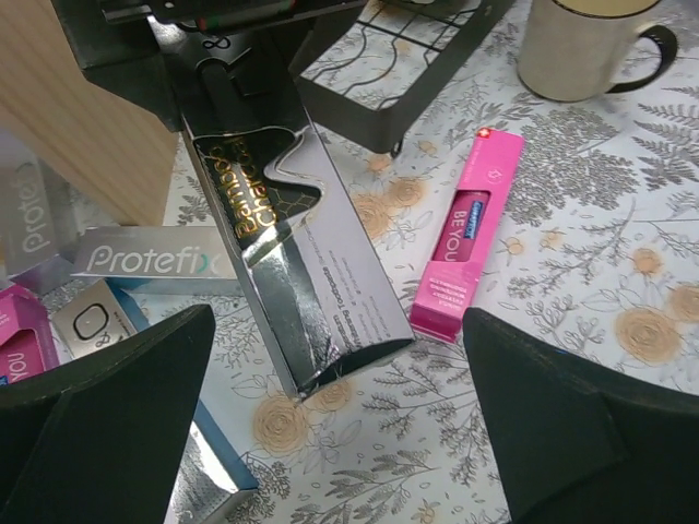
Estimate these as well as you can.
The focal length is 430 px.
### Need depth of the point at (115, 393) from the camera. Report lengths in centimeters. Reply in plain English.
The point at (115, 393) sits 8.8 cm from the camera.

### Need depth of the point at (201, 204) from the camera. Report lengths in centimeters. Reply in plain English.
The point at (201, 204) sits 38.1 cm from the camera.

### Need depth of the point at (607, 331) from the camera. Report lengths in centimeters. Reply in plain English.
The point at (607, 331) sits 29.5 cm from the camera.

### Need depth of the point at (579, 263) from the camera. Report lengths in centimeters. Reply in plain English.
The point at (579, 263) sits 31.7 cm from the camera.

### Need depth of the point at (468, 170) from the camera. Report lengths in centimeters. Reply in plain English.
The point at (468, 170) sits 32.3 cm from the camera.

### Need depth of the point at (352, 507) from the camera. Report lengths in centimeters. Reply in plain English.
The point at (352, 507) sits 27.1 cm from the camera.

